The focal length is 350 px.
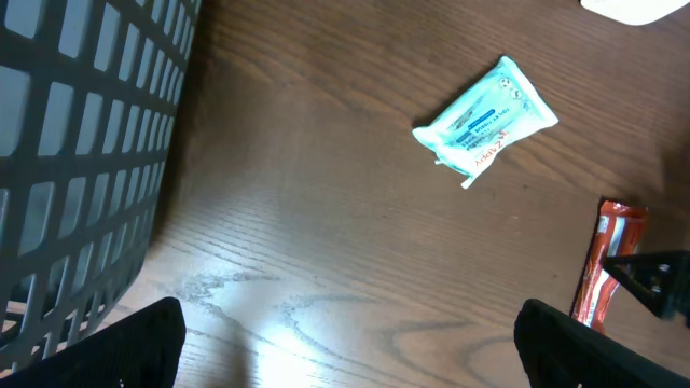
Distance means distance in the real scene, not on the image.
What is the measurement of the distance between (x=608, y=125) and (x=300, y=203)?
35.7cm

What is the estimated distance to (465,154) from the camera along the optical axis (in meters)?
0.334

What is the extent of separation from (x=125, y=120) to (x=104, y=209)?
5.1 centimetres

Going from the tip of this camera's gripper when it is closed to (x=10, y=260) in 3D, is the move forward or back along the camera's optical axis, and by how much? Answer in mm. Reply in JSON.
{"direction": "forward", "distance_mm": 29}

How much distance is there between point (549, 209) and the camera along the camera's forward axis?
15.51 inches

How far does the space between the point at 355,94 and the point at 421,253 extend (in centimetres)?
18.0

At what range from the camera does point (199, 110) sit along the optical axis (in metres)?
0.323

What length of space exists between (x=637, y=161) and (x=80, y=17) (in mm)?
519

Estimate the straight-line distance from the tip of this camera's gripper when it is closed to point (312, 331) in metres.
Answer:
0.295

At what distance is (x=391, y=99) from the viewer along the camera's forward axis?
350 millimetres

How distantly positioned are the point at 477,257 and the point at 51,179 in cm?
36.9

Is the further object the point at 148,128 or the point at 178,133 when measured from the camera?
the point at 178,133

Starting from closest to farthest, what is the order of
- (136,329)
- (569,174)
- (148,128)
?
(136,329)
(148,128)
(569,174)

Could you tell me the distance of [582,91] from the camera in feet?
1.257

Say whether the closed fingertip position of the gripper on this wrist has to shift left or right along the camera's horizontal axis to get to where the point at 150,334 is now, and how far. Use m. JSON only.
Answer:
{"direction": "left", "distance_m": 0.047}

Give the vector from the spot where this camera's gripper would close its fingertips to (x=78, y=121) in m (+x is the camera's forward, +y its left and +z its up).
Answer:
(0.049, 0.111, 0.064)

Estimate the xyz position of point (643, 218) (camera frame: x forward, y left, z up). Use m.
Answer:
(0.407, -0.348, -0.027)

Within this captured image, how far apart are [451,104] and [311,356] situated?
30.2 centimetres

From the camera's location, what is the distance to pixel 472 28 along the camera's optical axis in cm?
35.4

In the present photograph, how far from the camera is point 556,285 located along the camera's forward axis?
40.7 cm

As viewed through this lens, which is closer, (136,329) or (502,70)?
(136,329)

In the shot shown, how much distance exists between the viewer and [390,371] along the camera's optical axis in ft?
1.269

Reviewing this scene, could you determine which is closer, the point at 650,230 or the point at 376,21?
the point at 376,21

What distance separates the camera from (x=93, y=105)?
154 mm

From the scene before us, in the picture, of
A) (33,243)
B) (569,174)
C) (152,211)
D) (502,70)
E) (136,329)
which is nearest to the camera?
(136,329)

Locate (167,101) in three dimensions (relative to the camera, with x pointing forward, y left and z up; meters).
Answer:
(0.260, 0.135, 0.070)

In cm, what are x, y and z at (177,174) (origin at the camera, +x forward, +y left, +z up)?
(32.7, 16.0, 2.0)
